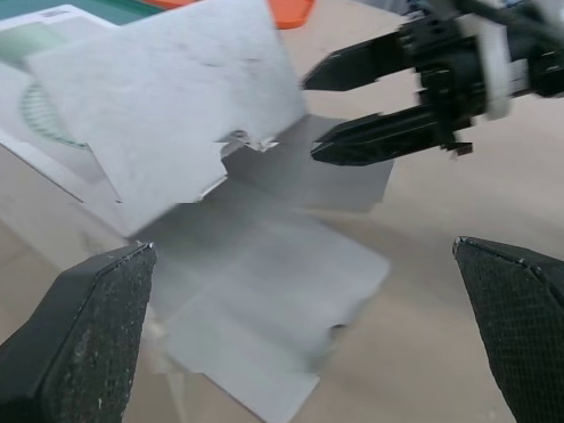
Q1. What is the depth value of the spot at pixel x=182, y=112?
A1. Close to 21.7 cm.

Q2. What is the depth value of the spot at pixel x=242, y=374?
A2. Close to 23.2 cm.

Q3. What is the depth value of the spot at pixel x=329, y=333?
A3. Close to 25.6 cm.

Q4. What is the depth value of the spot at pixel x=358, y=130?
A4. Close to 24.1 cm.

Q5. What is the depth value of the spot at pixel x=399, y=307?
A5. Close to 27.5 cm.

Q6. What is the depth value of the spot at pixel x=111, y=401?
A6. Close to 7.1 cm.

